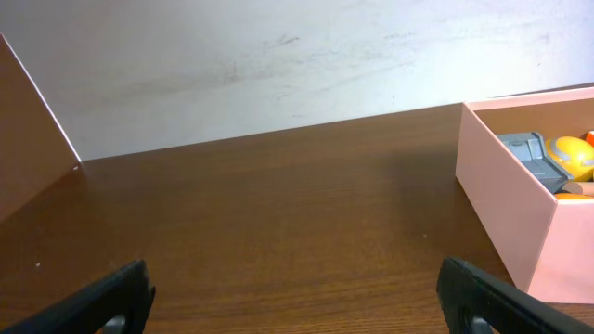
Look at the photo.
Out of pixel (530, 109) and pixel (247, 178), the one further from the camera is pixel (247, 178).
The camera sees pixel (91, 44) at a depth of 56 cm.
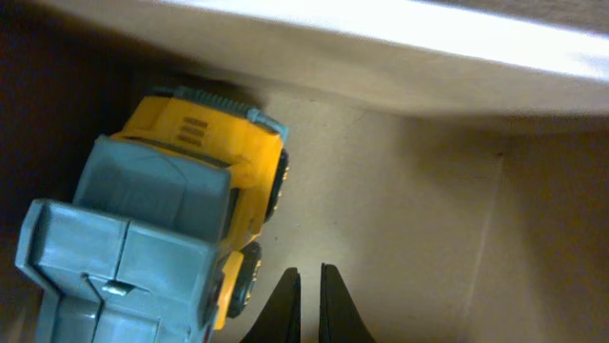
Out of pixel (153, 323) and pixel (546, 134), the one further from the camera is pixel (546, 134).
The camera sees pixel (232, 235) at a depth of 9 cm.
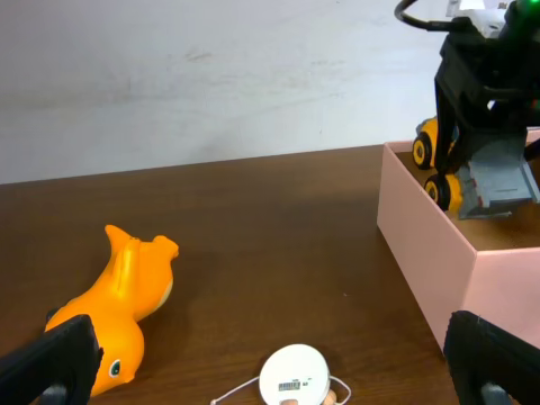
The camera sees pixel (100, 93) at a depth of 55 cm.
